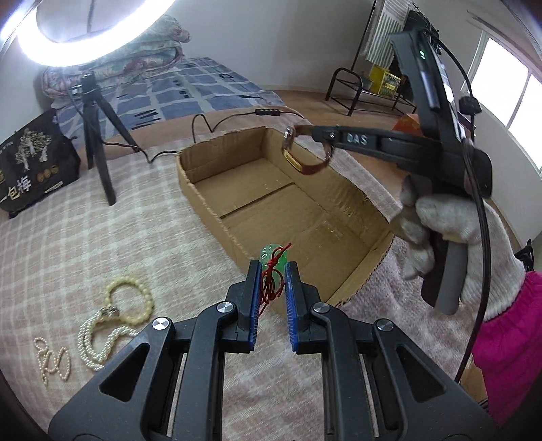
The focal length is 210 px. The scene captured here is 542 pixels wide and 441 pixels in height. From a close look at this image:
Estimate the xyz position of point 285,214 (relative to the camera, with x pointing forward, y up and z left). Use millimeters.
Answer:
(289, 0, -19)

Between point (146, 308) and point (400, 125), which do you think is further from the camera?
point (400, 125)

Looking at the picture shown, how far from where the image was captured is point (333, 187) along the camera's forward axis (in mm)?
286

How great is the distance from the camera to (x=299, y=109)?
141.6cm

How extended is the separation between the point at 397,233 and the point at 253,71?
5.632 feet

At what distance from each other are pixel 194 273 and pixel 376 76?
7.181ft

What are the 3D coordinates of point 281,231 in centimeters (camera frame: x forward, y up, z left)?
(26.7, -2.2, -1.2)

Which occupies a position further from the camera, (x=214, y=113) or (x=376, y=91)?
(x=376, y=91)

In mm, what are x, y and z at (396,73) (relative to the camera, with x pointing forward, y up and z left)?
(1593, 1542, -1363)

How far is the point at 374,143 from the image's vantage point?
0.364 feet

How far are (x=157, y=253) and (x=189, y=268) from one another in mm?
45

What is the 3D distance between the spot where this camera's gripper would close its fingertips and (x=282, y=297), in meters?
0.08

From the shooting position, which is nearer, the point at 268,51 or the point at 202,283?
the point at 202,283

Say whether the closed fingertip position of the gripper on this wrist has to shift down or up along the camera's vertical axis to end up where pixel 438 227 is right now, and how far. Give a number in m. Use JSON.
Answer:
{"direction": "up", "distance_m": 0.026}

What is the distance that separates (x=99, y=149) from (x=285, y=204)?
29.3 cm

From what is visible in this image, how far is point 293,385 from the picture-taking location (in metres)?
0.15

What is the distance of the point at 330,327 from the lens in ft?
0.22

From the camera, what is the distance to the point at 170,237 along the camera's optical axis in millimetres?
235

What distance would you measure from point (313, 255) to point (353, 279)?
0.06 meters

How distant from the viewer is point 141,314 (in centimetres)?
17.0

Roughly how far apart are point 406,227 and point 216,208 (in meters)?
0.22

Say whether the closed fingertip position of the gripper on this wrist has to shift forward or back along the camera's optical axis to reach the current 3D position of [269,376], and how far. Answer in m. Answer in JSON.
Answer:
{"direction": "forward", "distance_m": 0.028}

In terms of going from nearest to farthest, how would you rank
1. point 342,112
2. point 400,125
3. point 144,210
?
point 144,210, point 400,125, point 342,112

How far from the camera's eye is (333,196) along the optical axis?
29.2 cm

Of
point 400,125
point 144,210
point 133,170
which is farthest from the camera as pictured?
point 400,125

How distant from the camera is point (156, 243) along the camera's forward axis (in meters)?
0.23

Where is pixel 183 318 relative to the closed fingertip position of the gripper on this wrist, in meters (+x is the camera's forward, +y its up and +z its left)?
(0.050, -0.070, 0.089)
